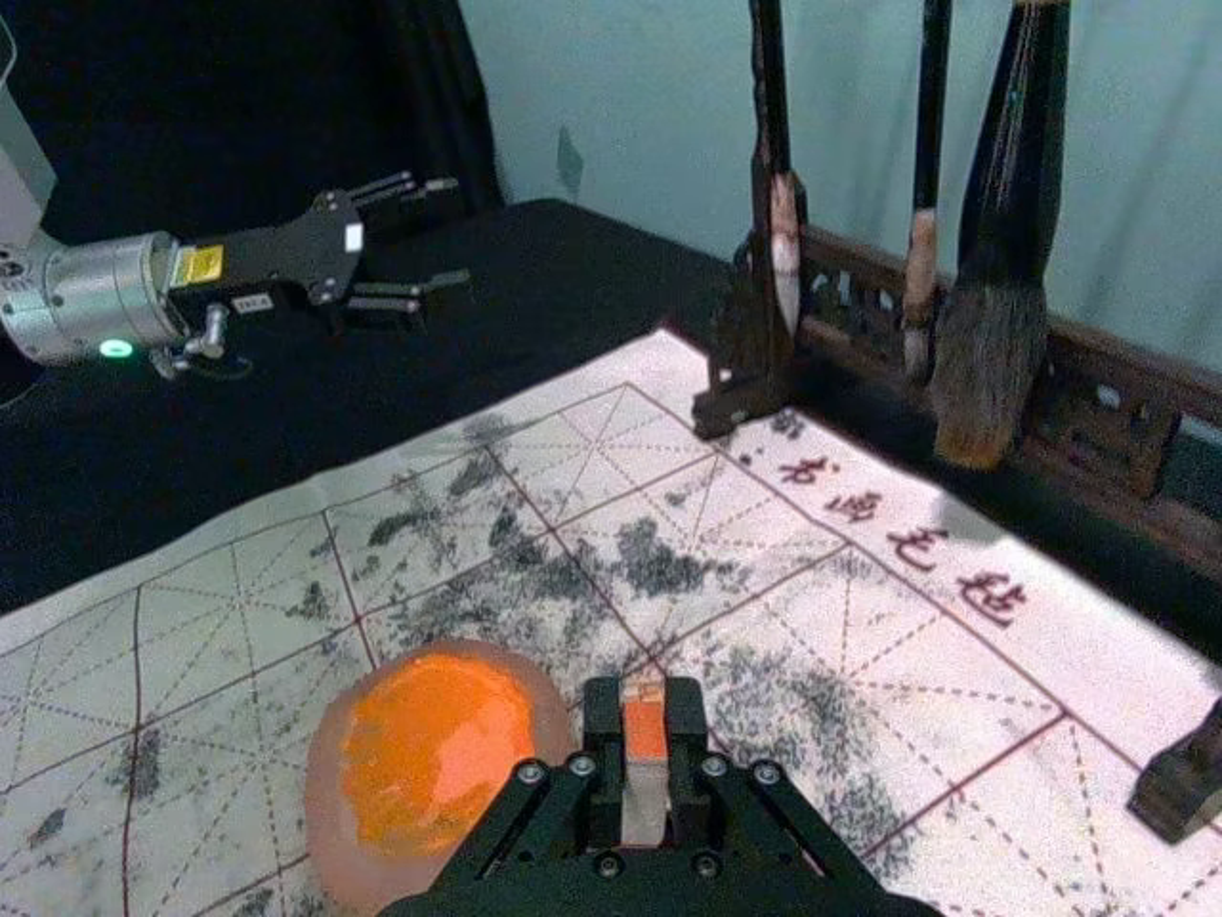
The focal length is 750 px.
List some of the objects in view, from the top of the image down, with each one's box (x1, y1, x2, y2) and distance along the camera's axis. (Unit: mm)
calligraphy brush: [930, 0, 1069, 470], 226 mm
calligraphy brush: [903, 0, 953, 384], 263 mm
calligraphy brush: [750, 0, 806, 359], 325 mm
dark wooden brush rack: [798, 227, 1222, 583], 234 mm
white calligraphy felt mat: [0, 332, 1222, 917], 243 mm
orange paint dish: [306, 640, 575, 915], 257 mm

